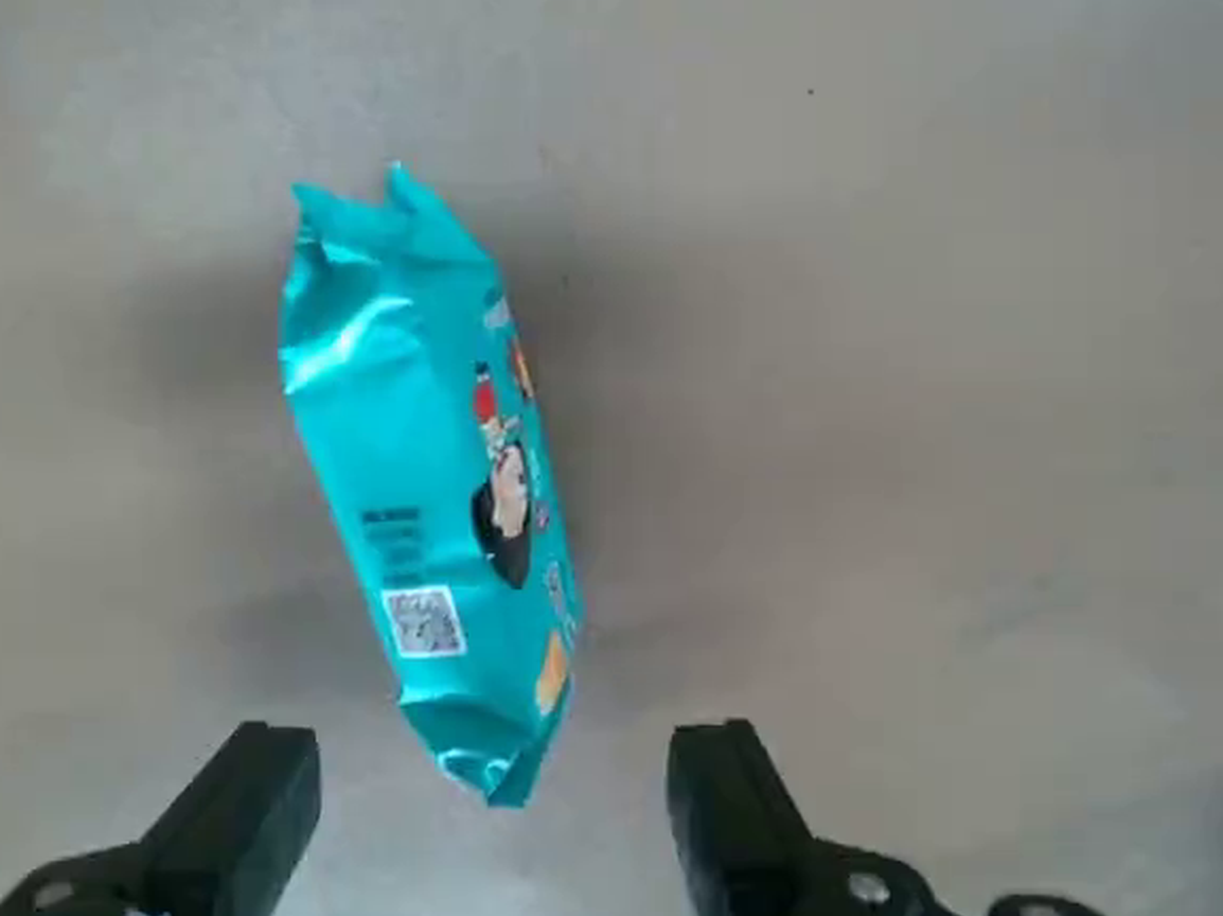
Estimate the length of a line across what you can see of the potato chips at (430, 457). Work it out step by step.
Physical size ≈ 12.2 cm
Opposite edges: (351, 199), (532, 789)
Size in pixels = √((532 − 351)² + (789 − 199)²) = 617 px
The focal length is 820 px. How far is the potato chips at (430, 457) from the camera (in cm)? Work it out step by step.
Distance = focal length × physical size / size in pixels = 820 × 12.2 / 617 = 16.2 cm
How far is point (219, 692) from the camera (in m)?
0.208
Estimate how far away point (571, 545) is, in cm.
21.1
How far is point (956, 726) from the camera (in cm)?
24.9
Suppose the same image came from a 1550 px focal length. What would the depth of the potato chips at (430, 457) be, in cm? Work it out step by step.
Distance = focal length × physical size / size in pixels = 1550 × 12.2 / 617 = 30.6 cm
